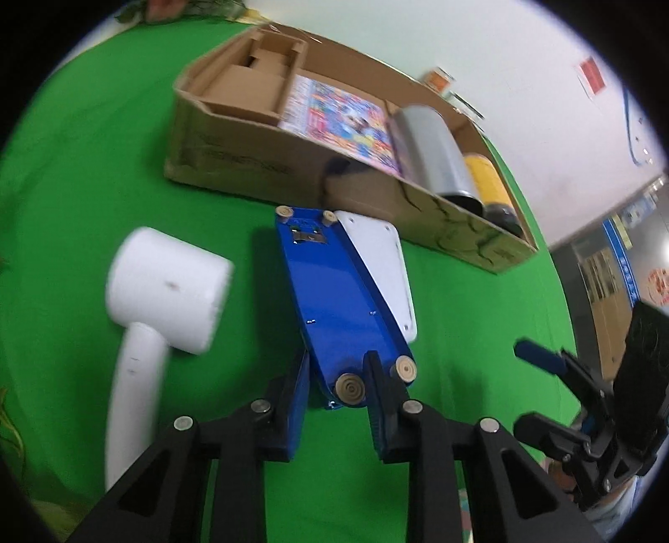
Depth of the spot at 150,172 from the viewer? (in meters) 0.145 meters
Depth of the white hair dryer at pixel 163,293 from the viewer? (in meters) 0.096 meters
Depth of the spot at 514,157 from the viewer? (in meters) 1.001 meters
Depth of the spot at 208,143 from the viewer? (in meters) 0.134 meters
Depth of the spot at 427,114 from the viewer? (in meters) 0.217 meters
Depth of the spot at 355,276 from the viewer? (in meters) 0.147 meters
